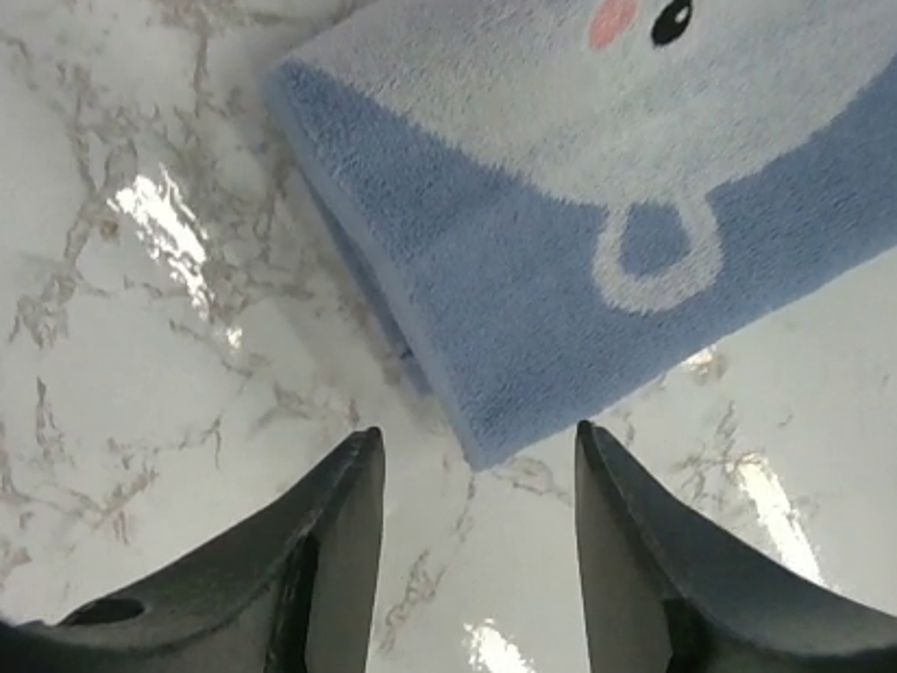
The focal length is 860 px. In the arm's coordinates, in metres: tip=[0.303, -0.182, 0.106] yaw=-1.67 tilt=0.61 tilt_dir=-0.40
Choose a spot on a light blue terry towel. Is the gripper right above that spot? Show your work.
Light blue terry towel: at (606, 140)
Spot straight below the gripper: (420, 327)
Gap right in the picture ≈ 0.050 m
Gap up in the picture ≈ 0.046 m
Picture right, in the arm's axes = (cos(yaw), sin(yaw)) = (cos(-1.67), sin(-1.67)) = (-0.099, -0.995)
Picture up, in the arm's axes = (-sin(yaw), cos(yaw)) = (0.995, -0.099)
Move = gap right × picture right + gap up × picture up = 0.050 × (-0.099, -0.995) + 0.046 × (0.995, -0.099) = (0.041, -0.054) m
Target = tip + move = (0.303, -0.182) + (0.041, -0.054) = (0.344, -0.236) m
Length of the move = √(0.041² + (-0.054)²) = 0.068 m
Lined up (within 0.02 m)? 0.068 ≥ 0.02, so no
